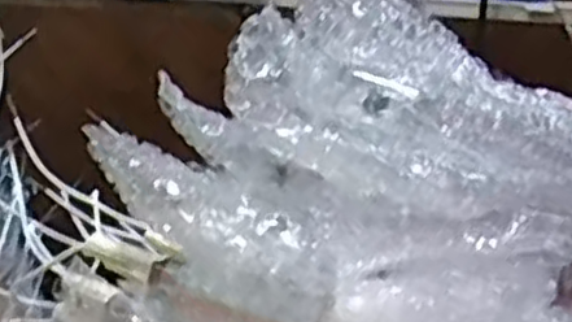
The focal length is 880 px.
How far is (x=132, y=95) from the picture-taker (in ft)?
2.711

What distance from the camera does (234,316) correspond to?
0.266 metres

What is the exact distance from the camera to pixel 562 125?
0.990ft

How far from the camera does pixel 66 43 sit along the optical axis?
0.795 m

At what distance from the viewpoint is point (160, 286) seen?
0.928ft

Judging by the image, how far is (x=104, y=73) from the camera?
0.810 m

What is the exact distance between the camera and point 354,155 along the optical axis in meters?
0.253

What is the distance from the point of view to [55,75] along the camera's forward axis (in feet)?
2.759

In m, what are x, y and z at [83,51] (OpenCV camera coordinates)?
(-0.187, -0.101, 0.796)

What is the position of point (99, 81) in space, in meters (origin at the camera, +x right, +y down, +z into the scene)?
(-0.178, -0.076, 0.824)

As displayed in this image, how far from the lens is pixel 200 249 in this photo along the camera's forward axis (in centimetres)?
27.0

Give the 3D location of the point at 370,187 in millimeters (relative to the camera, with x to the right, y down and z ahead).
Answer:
(23, 7, 253)

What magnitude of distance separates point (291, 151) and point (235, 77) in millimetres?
28

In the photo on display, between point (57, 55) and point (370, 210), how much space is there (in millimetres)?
617
